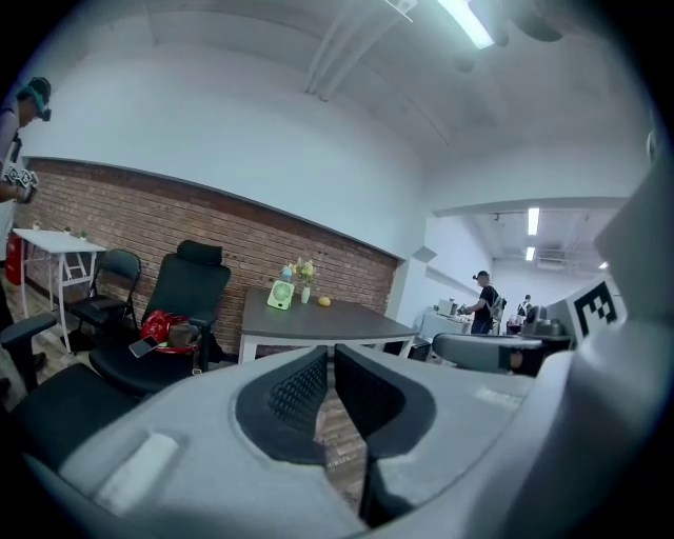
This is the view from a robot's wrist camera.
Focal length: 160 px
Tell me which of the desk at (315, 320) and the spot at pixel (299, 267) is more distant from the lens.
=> the spot at pixel (299, 267)
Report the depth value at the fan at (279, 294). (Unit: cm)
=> approx. 94.8 cm
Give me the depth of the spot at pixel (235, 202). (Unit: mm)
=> approx. 1138 mm
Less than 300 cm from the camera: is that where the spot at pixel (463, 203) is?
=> yes
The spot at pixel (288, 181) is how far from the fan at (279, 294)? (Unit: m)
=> approx. 0.923 m
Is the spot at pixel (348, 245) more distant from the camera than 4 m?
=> no
